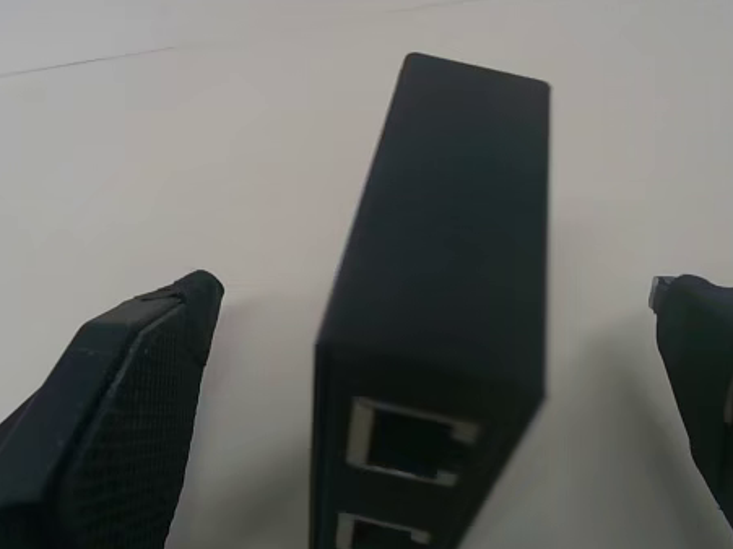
In this image, the depth of the small black box at (x=439, y=324) is roughly 2.4 inches.
The camera is separated from the spot at (x=103, y=333) by 2.8 inches.
The distance between the lens and the spot at (x=503, y=427) is 2.5 inches.
The segment joining the spot at (x=316, y=507) and the spot at (x=503, y=427) has a length of 1.2 inches.
